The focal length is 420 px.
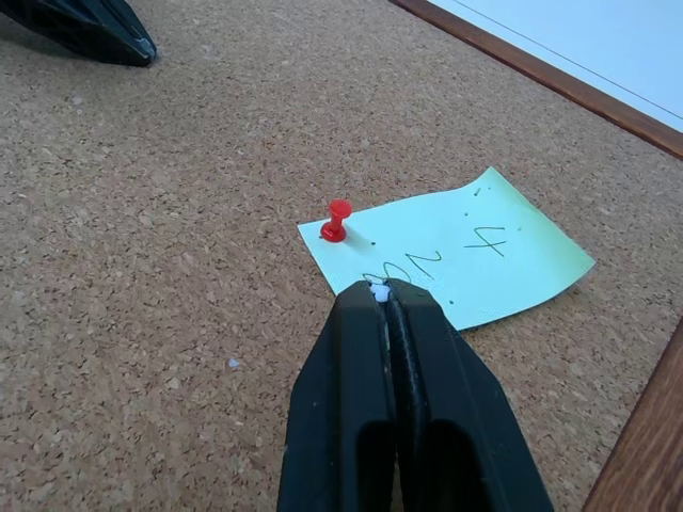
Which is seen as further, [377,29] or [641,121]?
[377,29]

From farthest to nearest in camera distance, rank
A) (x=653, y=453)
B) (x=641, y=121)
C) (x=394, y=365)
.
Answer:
(x=641, y=121)
(x=653, y=453)
(x=394, y=365)

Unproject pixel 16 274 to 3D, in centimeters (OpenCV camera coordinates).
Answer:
(-8.3, 0.5, 10.8)

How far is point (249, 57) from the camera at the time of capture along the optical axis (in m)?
0.18

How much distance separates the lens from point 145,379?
9.7 cm

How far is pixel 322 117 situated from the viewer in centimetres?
16.5

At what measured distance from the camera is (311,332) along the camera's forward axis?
10.9cm

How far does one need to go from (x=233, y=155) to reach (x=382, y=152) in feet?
0.18

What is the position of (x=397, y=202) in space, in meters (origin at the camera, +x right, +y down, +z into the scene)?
(0.021, -0.018, 0.141)

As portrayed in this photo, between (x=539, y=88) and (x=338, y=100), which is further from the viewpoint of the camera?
(x=539, y=88)

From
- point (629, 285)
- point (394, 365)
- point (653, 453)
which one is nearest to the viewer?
point (394, 365)

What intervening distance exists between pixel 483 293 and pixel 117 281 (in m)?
0.10

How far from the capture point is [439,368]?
0.220 ft

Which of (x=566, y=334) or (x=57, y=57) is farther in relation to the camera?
(x=57, y=57)

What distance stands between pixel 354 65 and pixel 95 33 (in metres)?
0.10

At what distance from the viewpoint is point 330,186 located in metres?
0.14

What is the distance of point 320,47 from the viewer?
0.20m

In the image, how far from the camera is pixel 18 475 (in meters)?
0.08

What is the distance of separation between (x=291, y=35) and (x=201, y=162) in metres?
0.10

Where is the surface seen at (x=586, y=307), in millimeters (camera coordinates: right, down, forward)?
(75, 15, 125)

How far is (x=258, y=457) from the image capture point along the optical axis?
0.295 feet

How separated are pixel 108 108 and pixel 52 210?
5.1 cm
